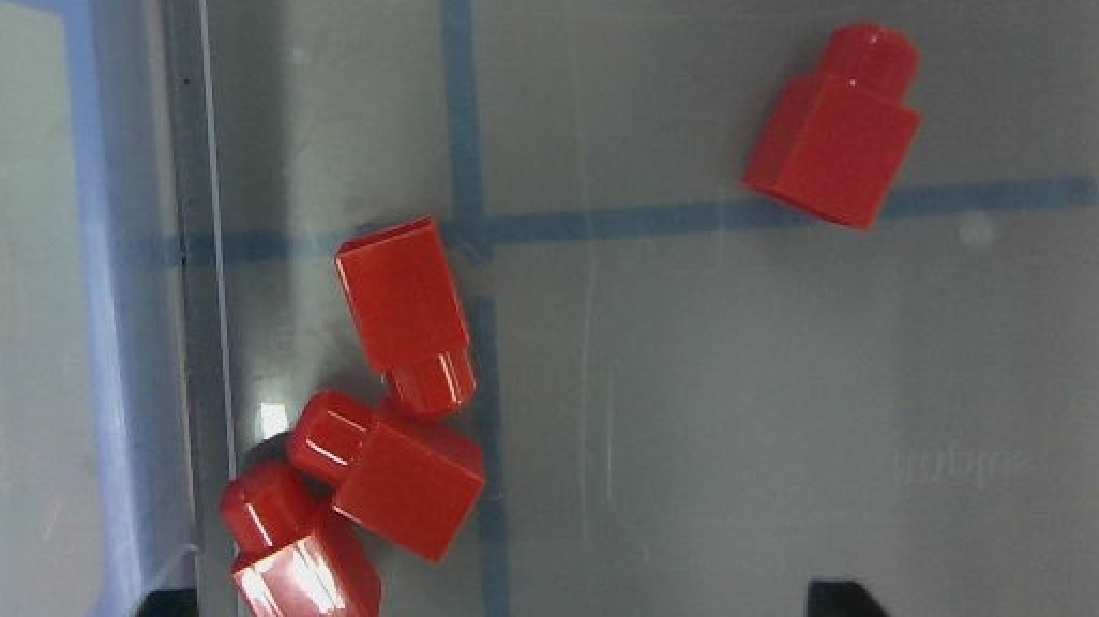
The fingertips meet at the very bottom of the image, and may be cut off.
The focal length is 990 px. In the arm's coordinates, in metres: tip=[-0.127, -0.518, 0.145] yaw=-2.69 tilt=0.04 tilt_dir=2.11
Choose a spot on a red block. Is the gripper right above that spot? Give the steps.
Red block: pixel (830, 155)
Going straight down, the gripper lands at: (457, 361)
Gap right in the image ≈ 0.114 m
Gap up in the image ≈ 0.063 m
Image right, in the arm's axes = (cos(yaw), sin(yaw)) = (cos(-2.69), sin(-2.69)) = (-0.900, -0.436)
Image up, in the arm's axes = (-sin(yaw), cos(yaw)) = (0.436, -0.900)
Move = gap right × image right + gap up × image up = 0.114 × (-0.900, -0.436) + 0.063 × (0.436, -0.900) = (-0.075, -0.106) m
New position = tip + move = (-0.127, -0.518) + (-0.075, -0.106) = (-0.202, -0.624) m
Distance to move = √((-0.075)² + (-0.106)²) = 0.130 m
Lined up (within 0.02 m)? 0.130 ≥ 0.02, so no
